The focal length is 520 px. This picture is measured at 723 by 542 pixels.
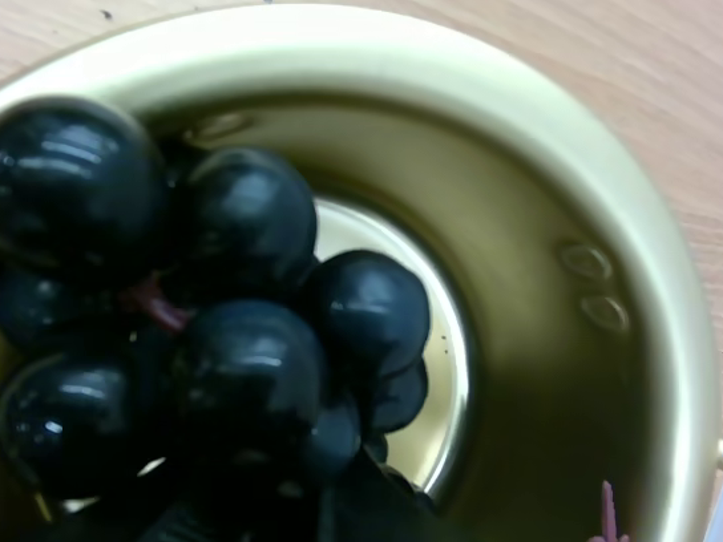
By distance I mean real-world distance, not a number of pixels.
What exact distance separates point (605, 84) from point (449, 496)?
147mm

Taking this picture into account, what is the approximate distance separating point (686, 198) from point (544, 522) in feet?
0.440

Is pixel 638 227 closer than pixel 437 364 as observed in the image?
Yes

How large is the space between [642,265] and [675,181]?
11.4 cm

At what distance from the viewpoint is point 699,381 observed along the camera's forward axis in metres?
0.107

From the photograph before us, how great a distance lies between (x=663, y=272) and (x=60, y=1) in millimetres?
146

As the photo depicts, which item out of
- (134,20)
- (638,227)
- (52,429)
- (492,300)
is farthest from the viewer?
(492,300)

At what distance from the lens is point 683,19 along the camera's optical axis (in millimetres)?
187

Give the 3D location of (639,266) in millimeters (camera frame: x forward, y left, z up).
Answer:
(103, -55, 1)

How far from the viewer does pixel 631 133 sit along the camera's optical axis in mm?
185

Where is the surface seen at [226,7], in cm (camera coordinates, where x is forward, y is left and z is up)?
(13.4, 3.5, 6.8)

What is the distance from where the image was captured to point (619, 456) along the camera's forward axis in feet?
0.388

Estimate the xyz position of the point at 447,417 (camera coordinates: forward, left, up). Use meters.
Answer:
(0.168, -0.028, -0.048)

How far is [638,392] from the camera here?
0.373 feet

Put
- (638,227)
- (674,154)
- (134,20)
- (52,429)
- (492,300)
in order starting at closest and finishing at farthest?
(52,429)
(638,227)
(134,20)
(492,300)
(674,154)

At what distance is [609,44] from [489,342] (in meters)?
0.109

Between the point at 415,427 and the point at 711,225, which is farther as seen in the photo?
the point at 711,225

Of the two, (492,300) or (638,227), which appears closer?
(638,227)

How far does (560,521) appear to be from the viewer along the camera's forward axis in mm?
129

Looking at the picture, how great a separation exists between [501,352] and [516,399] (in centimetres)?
1.4

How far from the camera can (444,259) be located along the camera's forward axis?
0.499ft

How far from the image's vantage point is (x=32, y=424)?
67mm

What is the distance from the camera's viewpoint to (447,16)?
0.512ft
